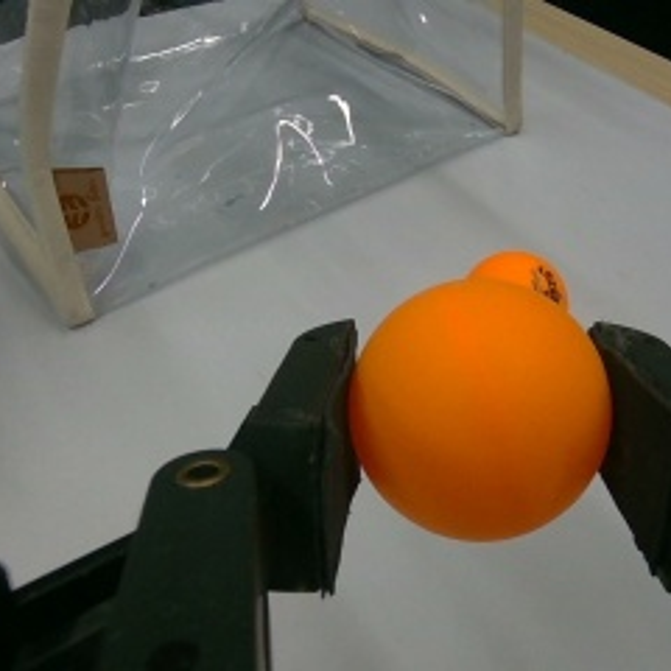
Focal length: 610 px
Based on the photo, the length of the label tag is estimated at 1.1 inches.
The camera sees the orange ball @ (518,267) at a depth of 8.3 inches.
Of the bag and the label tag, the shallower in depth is the label tag.
